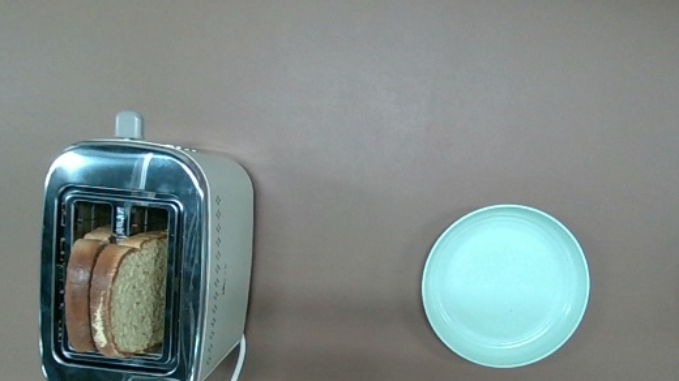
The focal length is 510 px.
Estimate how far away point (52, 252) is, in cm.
45.8
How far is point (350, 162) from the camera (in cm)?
61.8
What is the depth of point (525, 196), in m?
0.61
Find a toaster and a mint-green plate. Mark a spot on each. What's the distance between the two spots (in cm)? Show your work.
Toaster: at (124, 185), depth: about 44.6 cm
Mint-green plate: at (507, 274), depth: about 61.8 cm
Gap across the image: about 39.8 cm
Depth gap = 61.8 - 44.6 = 17.2 cm
Total distance = sqrt(gap across the image^2 + depth gap^2) = sqrt(39.8^2 + 17.2^2) = 43.4 cm
